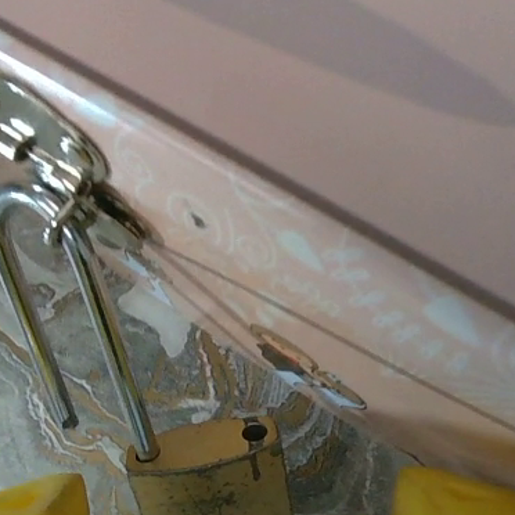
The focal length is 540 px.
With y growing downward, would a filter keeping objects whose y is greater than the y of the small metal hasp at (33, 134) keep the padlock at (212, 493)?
Yes.
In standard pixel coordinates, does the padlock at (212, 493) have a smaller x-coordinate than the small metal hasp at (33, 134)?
No.
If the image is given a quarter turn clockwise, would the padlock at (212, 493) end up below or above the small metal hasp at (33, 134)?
Below.
